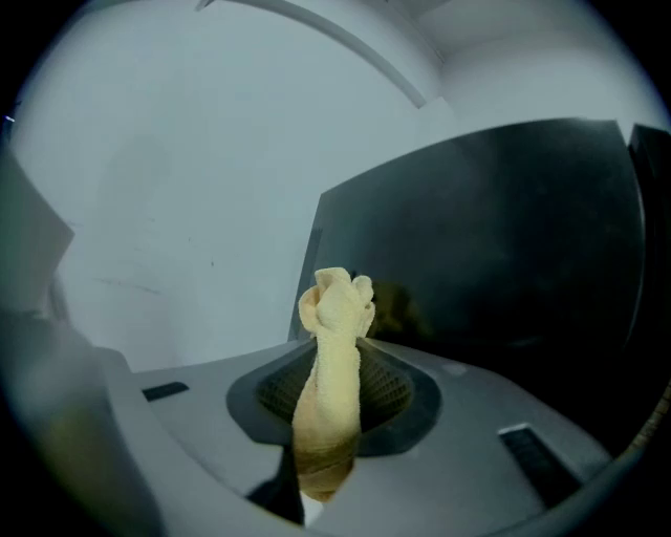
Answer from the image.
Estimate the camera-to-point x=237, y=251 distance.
40.6 centimeters
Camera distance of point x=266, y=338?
49.0 centimeters
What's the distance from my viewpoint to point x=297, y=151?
43.2 centimeters
